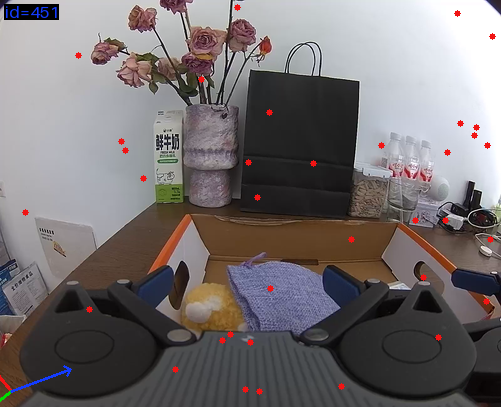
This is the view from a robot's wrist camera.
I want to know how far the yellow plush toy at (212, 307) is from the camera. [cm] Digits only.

17.8

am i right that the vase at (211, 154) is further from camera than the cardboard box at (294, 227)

Yes

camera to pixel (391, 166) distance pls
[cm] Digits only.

53.8

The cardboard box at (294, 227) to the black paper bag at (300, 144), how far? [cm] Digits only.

24.5

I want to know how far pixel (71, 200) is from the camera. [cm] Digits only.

71.5

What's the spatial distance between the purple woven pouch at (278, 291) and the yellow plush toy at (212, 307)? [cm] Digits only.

5.5

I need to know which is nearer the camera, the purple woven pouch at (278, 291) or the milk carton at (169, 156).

purple woven pouch

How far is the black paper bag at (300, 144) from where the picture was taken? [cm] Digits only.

49.5

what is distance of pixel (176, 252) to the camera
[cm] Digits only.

24.1

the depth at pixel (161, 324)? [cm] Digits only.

6.4

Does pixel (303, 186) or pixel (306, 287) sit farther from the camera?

pixel (303, 186)

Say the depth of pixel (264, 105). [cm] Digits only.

47.9

